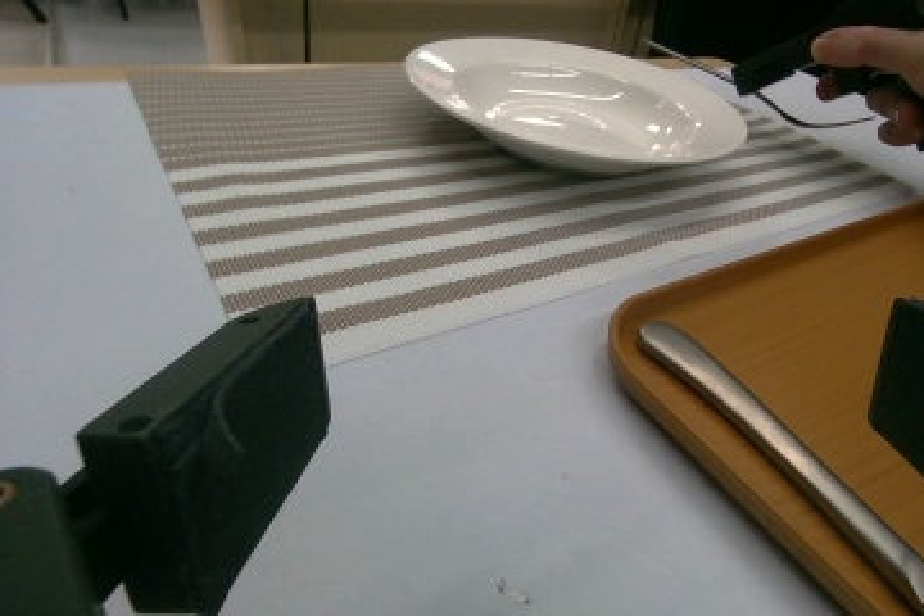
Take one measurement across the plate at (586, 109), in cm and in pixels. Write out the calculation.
Real span ≈ 19.4 cm
Edges: (410, 81), (744, 136)
Span in pixels = √((744 − 410)² + (136 − 81)²) = 338 px
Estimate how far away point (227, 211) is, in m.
0.24
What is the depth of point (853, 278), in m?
0.28
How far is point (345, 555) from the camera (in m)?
0.13
